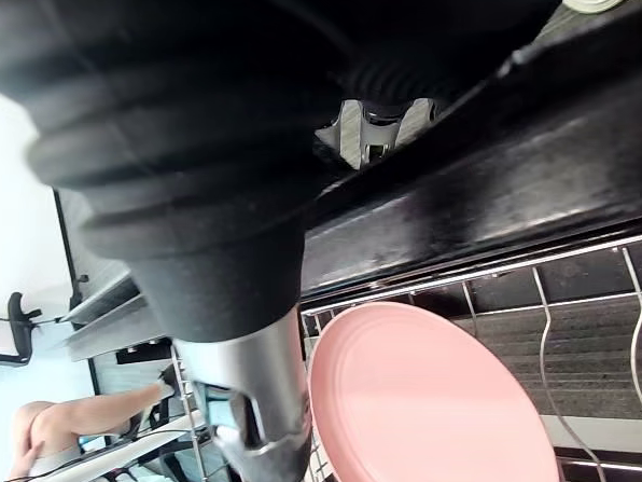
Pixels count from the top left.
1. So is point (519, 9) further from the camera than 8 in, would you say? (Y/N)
N
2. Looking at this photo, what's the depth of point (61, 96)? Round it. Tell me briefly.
3 in or so.
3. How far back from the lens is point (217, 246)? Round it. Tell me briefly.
3 in from the camera.
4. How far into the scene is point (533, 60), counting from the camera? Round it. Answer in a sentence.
The camera is 3 in from point (533, 60).
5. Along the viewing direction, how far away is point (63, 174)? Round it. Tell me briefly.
Roughly 3 in.
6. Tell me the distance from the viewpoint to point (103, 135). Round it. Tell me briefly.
Around 3 in.
